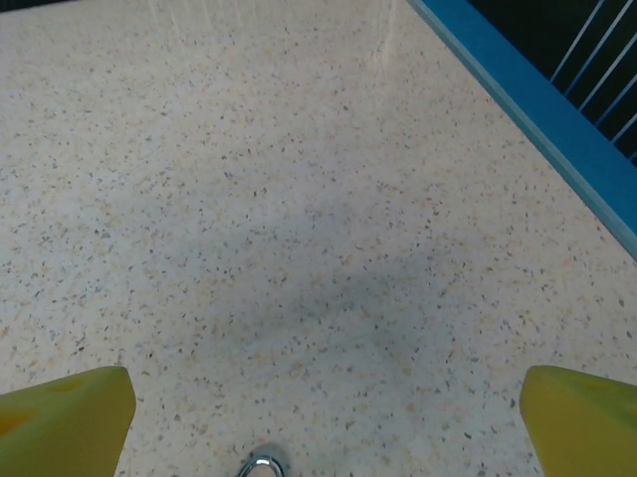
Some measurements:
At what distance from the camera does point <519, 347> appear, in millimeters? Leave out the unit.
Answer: 205
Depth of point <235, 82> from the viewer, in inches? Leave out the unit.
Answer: 12.2
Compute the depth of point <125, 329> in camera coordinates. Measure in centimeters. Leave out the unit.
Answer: 20.8
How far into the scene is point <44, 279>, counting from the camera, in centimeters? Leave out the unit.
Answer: 22.2
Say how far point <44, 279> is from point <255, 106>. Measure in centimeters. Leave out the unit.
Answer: 18.2
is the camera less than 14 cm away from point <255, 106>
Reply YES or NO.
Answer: NO
